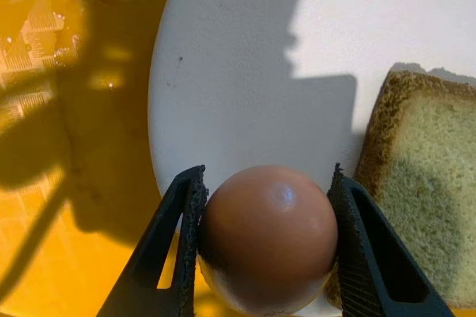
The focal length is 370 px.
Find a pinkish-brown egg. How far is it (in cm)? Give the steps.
Pixel: (268, 234)
Edges: (200, 235), (336, 246)
Apparent size = sqrt((336 - 200)**2 + (246 - 235)**2) = 136 px
Real size ~ 3.7 cm
Distance = focal length * real size / apparent size = 370 * 3.7 / 136 = 10.1 cm
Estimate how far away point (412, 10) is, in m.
0.138
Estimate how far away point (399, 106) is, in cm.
14.0
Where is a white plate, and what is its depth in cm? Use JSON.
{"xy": [235, 97], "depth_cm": 12.9}
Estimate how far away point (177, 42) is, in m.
0.110
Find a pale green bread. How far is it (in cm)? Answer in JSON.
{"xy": [472, 201], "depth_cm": 16.2}
